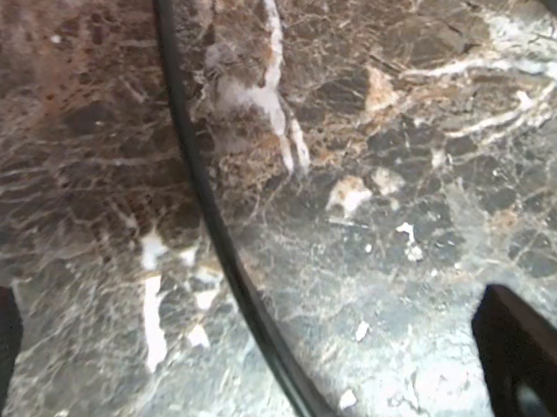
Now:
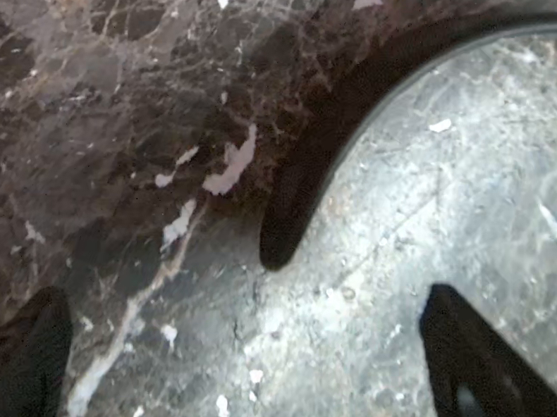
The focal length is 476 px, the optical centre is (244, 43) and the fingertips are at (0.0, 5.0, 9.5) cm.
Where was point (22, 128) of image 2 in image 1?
[434, 305]
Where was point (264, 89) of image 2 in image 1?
out of view
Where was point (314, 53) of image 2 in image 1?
out of view
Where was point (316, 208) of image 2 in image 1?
out of view
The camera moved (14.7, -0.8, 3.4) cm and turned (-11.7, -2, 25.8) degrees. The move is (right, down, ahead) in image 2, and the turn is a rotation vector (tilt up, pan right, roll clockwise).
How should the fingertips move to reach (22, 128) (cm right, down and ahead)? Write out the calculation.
Same point in image 1: (434, 305)
Lens distortion: small
Without the rotation = (434, 305) rotated by (11.7, 2, -25.8) degrees = (510, 93)
Parallax in x = 510 - 22 = 488 px
Pixels from centre = 510 - 244 = 266 px
Depth = (focal length · move right - pixels from centre · move ahead) / parallax = (476 · 14.7 - 266 · 3.4) / 488 = (6997.2 - 904.4) / 488 = 6092.8 / 488 = 12.5 cm
Right of the camera = (x - centre x) · depth / focal length = (22 - 244) · 12.5 / 476 = -5.8 cm
Down from the camera = (y - centre y) · depth / focal length = (128 - 43) · 12.5 / 476 = 2.2 cm
Offset = (right, down, depth) - fingertips = (-5.8, 2.2, 12.5) - (0.0, 5.0, 9.5) = (-5.8, -2.8, 3.0) cm
Between the fingers? no
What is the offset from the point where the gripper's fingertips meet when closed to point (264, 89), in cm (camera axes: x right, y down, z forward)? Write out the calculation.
Same point in image 1: out of view, so can't triangulate
Depth ≈ 13.0 cm
Right of the camera = (x - centre x) · depth / focal length = (264 - 244) · 13.0 / 476 = 0.5 cm
Down from the camera = (y - centre y) · depth / focal length = (89 - 43) · 13.0 / 476 = 1.3 cm
Offset = (right, down, depth) - fingertips = (0.5, 1.3, 13.0) - (0.0, 5.0, 9.5) = (0.5, -3.7, 3.5) cm
Between the fingers? no
